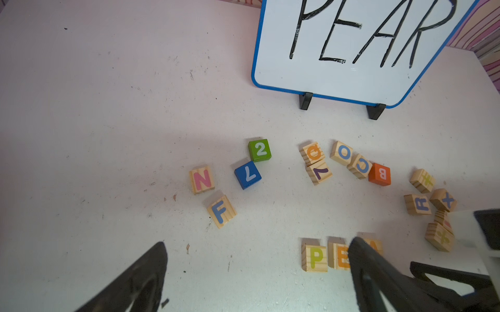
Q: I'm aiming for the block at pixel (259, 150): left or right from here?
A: right
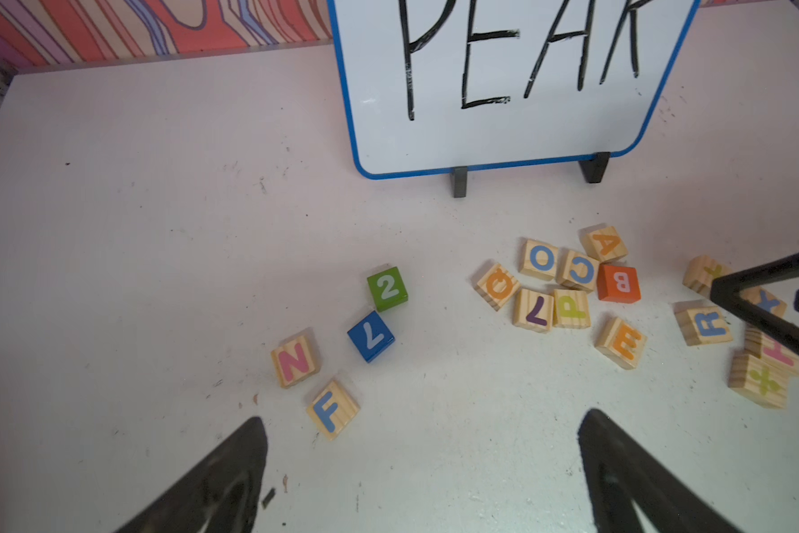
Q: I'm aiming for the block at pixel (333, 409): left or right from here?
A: left
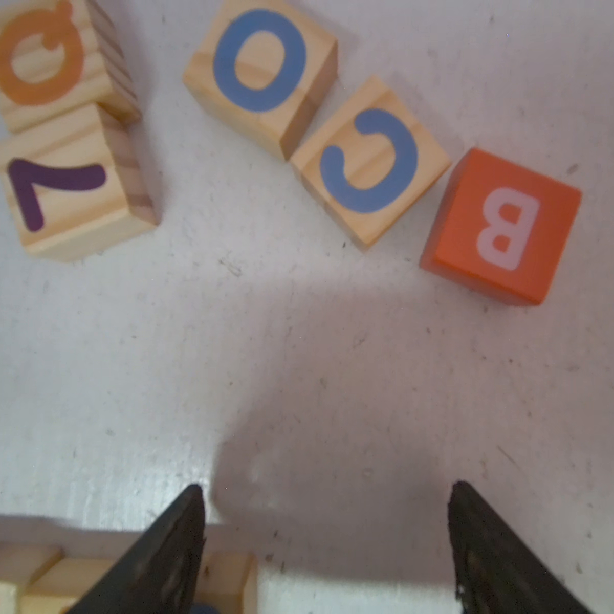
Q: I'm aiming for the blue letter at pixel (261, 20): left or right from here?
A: left
